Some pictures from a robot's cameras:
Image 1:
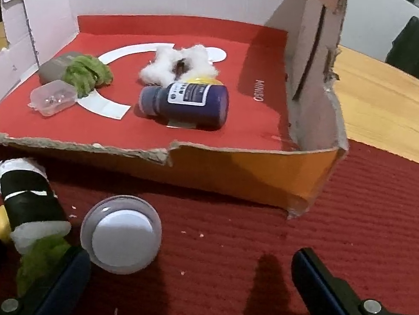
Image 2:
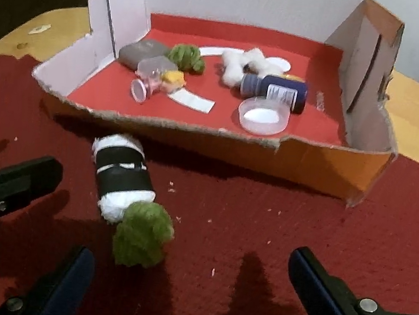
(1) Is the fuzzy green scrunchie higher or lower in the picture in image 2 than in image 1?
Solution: lower
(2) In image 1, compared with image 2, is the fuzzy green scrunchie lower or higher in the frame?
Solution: higher
